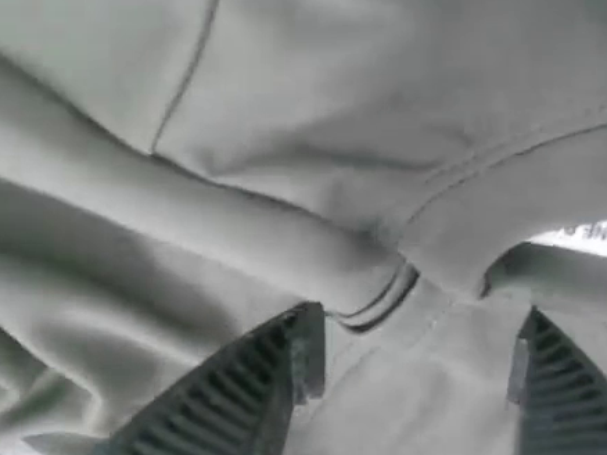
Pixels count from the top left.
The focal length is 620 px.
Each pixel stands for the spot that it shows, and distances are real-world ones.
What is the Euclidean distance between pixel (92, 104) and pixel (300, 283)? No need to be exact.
0.06 m
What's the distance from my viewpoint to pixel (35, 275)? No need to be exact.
0.14 m
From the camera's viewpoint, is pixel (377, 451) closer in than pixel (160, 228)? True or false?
false
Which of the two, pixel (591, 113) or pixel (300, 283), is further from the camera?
pixel (300, 283)
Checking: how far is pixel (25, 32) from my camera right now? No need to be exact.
0.13 m
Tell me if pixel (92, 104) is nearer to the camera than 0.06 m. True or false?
false
